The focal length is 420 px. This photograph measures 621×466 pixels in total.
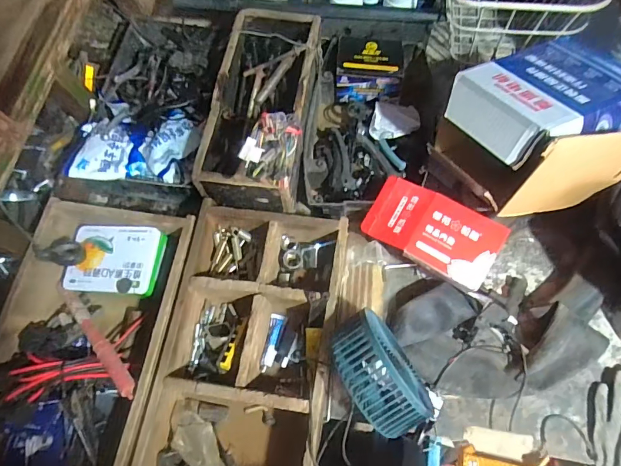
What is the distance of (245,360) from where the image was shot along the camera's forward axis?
0.602 meters

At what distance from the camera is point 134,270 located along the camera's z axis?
687 mm

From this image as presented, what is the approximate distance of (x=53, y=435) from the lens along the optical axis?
2.068 feet

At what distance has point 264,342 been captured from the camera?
2.261 feet

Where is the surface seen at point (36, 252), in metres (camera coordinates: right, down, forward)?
(-0.424, 0.030, 0.674)

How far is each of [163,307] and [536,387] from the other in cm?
57.7

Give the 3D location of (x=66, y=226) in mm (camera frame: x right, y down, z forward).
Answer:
(-417, -12, 741)

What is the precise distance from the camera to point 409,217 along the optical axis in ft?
2.143

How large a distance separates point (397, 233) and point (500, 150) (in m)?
0.192

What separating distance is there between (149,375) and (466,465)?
16.70 inches

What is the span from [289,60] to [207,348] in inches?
20.98

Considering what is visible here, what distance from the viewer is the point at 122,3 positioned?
0.930m

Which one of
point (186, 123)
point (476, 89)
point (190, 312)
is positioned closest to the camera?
point (476, 89)

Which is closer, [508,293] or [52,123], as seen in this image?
[508,293]

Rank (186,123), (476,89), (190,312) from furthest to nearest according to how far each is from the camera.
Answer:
(186,123)
(190,312)
(476,89)

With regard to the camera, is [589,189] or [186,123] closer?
[589,189]

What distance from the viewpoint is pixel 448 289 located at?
672 millimetres

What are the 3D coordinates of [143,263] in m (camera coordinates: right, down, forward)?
(-0.265, 0.049, 0.685)

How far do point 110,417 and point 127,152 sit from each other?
1.435ft

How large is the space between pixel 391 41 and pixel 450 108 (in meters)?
0.304

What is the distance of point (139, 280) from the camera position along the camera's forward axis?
0.677 meters

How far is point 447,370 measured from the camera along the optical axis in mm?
653

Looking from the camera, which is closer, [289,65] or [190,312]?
[190,312]
